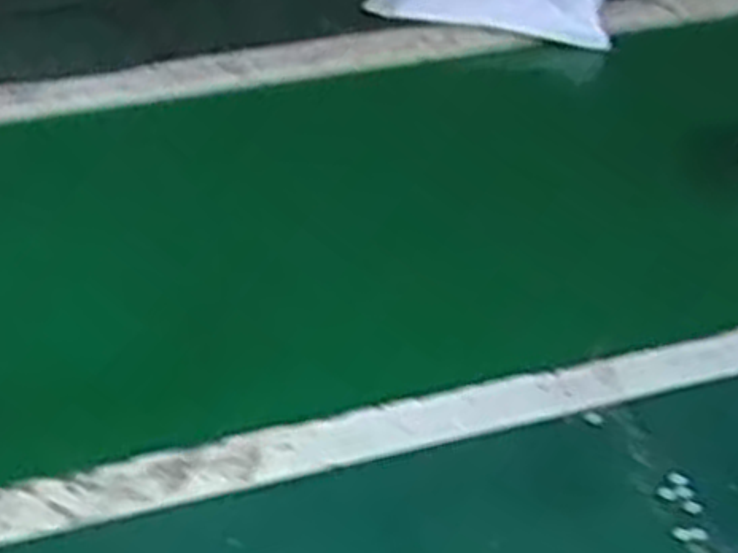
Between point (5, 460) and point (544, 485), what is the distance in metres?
0.505

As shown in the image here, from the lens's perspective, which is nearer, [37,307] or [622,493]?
[622,493]

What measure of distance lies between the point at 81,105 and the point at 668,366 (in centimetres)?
48.7

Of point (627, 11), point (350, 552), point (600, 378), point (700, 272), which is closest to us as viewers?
point (350, 552)

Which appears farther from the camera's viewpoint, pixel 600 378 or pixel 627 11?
pixel 627 11

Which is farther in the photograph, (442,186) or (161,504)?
(442,186)

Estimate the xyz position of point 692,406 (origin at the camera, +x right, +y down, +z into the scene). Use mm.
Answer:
(171, 68, 648)

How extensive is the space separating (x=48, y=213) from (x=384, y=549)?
46.7 centimetres

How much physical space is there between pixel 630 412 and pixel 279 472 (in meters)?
0.186

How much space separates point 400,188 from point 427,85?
0.261 ft

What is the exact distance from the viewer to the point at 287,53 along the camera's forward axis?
1015 millimetres

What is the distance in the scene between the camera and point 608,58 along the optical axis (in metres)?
1.011

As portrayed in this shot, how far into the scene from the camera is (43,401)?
3.163 ft

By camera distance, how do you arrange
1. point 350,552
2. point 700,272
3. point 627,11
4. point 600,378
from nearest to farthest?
1. point 350,552
2. point 600,378
3. point 700,272
4. point 627,11

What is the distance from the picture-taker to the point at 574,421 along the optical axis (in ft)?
2.120

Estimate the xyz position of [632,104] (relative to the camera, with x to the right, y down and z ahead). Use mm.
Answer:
(195, -128, 925)

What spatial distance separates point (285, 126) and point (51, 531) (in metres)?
0.421

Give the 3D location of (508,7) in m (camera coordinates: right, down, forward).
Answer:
(0.115, -0.221, 1.045)

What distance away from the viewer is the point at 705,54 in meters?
1.023

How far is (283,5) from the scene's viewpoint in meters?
1.117

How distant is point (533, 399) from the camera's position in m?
0.661

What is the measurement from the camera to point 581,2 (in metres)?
1.009

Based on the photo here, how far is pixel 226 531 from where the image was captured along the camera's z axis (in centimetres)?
60.4
